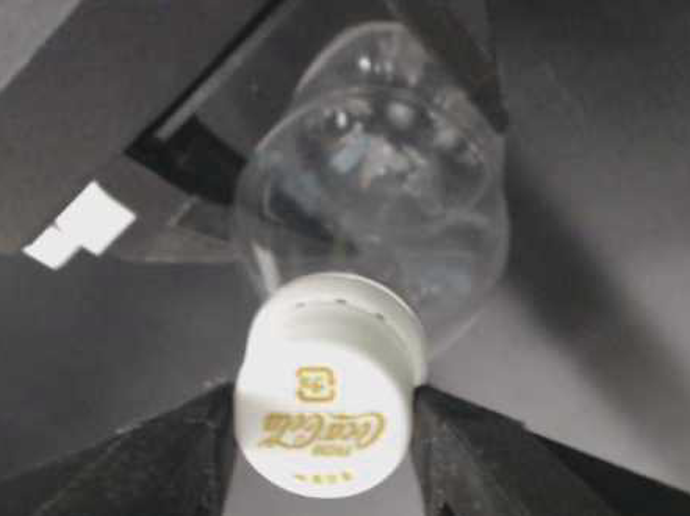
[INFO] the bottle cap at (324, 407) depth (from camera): 15.3 centimetres
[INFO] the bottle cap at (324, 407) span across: 2.6 centimetres
